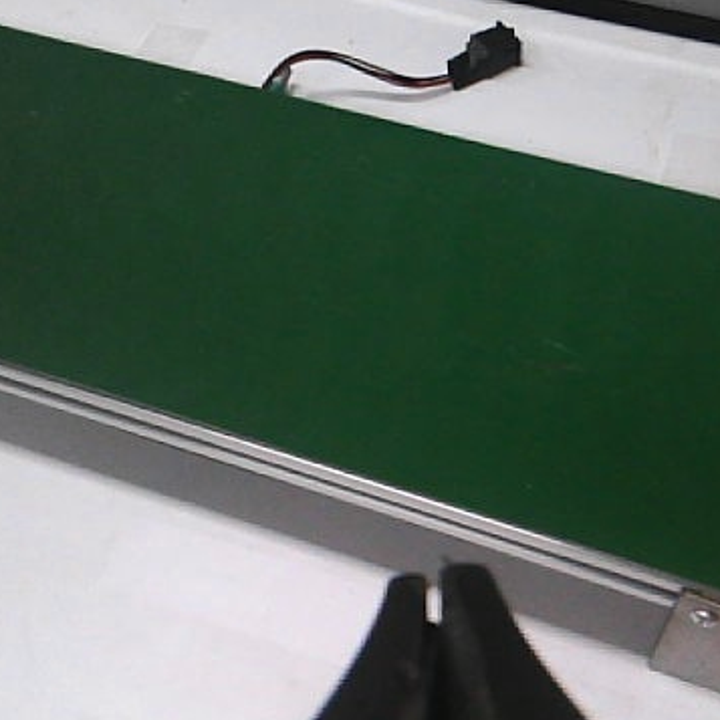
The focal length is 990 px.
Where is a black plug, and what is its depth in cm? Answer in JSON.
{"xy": [493, 49], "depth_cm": 49.9}
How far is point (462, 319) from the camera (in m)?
0.34
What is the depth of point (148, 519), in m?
0.38
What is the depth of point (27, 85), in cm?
40.8
